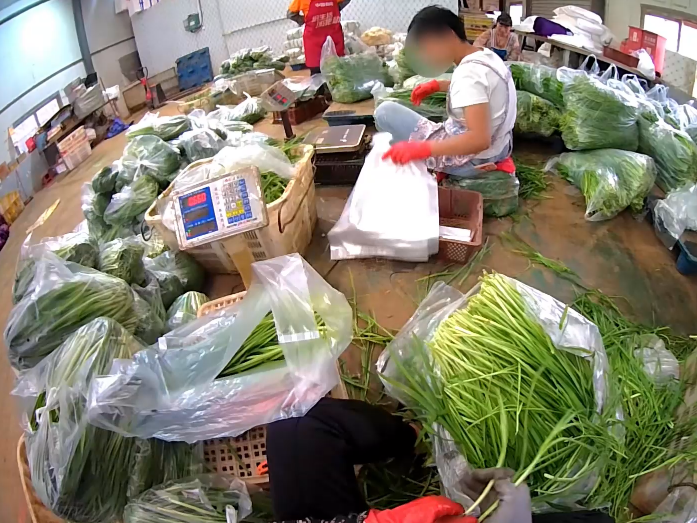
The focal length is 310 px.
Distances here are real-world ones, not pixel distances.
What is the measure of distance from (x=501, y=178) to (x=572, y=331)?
75.8cm

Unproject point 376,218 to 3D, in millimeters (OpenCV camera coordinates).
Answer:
(98, -153, 1080)

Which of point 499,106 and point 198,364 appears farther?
point 499,106

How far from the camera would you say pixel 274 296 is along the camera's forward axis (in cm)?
37.0

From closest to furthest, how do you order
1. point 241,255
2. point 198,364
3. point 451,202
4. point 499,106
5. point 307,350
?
point 307,350 < point 198,364 < point 241,255 < point 499,106 < point 451,202

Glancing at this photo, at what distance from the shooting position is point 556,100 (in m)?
1.306

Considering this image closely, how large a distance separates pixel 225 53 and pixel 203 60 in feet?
1.818

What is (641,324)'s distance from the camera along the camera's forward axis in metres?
0.709

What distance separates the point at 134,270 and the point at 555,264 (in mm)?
1548

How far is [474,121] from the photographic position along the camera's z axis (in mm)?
900

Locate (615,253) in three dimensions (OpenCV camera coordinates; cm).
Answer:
(117.4, -4.2, 97.6)

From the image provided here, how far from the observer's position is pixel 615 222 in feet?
3.471

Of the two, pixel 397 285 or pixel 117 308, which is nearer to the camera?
pixel 117 308

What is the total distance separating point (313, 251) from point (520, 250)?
829mm

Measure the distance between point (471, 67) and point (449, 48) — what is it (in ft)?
0.453

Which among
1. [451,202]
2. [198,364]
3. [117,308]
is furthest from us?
[451,202]

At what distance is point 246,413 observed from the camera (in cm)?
41.6

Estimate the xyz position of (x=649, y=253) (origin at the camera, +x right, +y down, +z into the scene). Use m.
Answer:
(1.423, -0.044, 0.927)

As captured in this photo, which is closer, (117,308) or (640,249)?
(117,308)

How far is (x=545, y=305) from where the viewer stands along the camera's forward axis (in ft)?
1.939

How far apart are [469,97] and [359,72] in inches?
55.57

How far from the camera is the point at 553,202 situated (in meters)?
1.244

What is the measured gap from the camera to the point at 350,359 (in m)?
0.891
